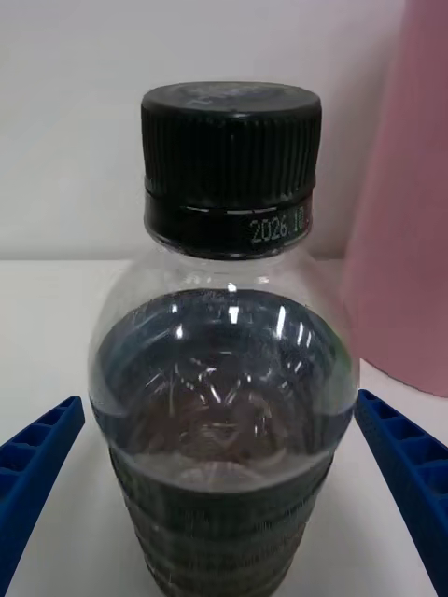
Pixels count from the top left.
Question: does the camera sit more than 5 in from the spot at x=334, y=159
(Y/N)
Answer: Y

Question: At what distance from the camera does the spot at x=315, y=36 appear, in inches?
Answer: 10.0 in

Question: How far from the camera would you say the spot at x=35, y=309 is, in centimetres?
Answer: 30.3 cm

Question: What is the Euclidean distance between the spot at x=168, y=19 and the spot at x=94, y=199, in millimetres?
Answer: 152 mm

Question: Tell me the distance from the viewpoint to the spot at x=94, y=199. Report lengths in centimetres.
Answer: 33.2 cm

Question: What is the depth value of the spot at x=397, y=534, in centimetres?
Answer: 16.7 cm

